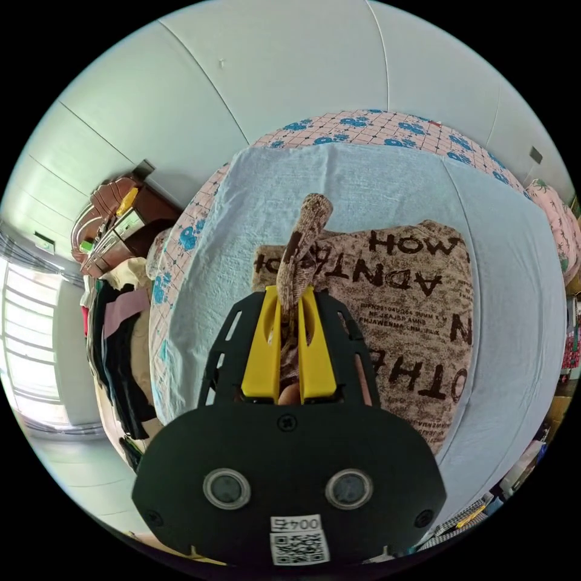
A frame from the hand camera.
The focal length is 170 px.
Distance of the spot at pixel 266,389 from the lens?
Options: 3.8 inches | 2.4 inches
2.4 inches
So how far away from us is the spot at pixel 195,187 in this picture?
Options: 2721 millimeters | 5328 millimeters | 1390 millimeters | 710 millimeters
710 millimeters
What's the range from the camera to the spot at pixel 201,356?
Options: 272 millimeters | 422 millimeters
272 millimeters
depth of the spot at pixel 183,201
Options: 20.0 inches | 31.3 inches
31.3 inches
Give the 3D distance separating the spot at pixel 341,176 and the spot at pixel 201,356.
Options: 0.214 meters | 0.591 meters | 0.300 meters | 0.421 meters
0.421 meters
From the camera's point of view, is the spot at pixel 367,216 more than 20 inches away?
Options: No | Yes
No
